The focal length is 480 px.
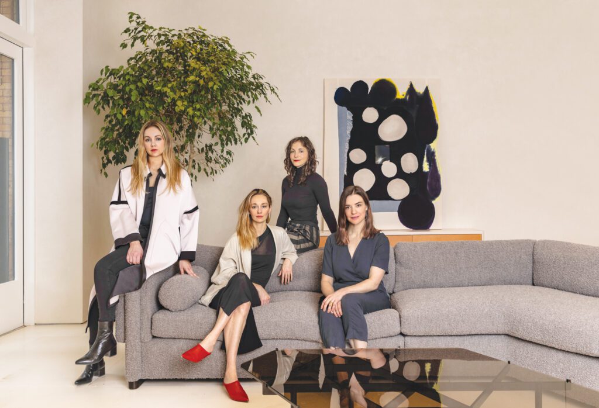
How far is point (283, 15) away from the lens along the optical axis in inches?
198

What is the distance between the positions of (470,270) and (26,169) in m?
3.76

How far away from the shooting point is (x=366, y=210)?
3047 millimetres

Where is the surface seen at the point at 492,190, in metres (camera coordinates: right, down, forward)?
(2.06, -0.15, 5.09)

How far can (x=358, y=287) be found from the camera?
2.86m

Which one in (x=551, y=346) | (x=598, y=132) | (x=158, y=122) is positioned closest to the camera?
(x=551, y=346)

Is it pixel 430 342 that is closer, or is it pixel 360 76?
pixel 430 342

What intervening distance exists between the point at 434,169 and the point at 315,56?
1.73 m

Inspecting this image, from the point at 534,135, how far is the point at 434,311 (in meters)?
3.15

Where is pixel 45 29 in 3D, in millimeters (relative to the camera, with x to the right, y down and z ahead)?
(-2265, -1556, 4266)

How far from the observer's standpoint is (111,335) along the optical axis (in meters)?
2.82

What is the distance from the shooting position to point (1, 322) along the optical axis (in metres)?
3.91

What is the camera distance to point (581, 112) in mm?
5020

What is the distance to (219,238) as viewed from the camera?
5035 millimetres

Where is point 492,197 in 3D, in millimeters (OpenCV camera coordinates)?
(2049, -65, 5090)

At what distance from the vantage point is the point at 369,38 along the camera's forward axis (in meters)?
5.06

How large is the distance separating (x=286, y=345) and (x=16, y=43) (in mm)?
3479

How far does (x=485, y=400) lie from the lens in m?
1.68

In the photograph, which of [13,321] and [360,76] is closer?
[13,321]

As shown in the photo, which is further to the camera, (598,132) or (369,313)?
(598,132)

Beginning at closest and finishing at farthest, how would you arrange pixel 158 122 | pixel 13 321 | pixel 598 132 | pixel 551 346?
pixel 551 346 → pixel 158 122 → pixel 13 321 → pixel 598 132

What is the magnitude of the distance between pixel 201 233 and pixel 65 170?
4.73ft

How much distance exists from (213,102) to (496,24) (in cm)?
319
